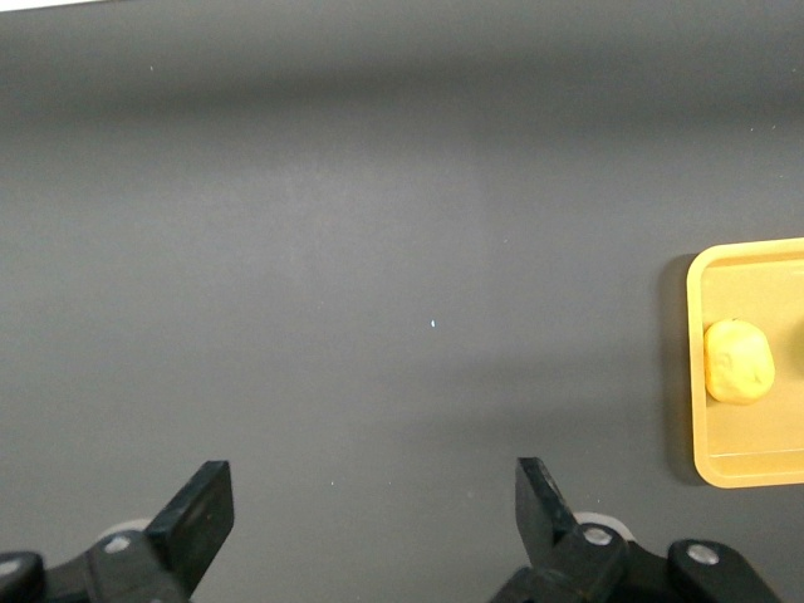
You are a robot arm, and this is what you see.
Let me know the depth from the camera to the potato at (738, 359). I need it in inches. About 19 inches
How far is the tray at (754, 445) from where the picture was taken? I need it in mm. About 545 millimetres
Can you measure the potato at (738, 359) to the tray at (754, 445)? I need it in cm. About 13 centimetres
